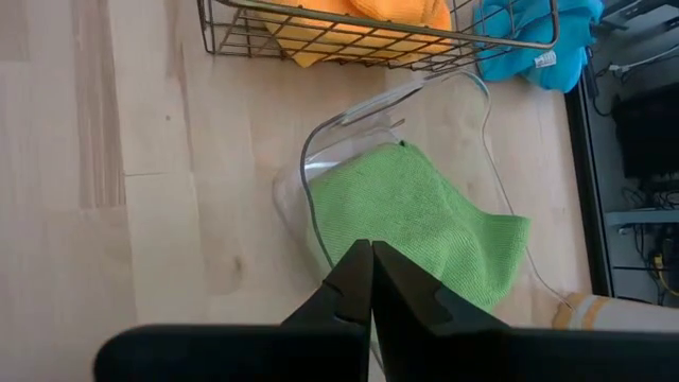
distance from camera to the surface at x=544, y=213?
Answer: 426 millimeters.
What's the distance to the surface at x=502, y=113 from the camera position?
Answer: 413 millimeters.
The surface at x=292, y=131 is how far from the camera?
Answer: 299 millimeters.
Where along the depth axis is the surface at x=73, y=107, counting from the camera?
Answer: 233 millimeters.
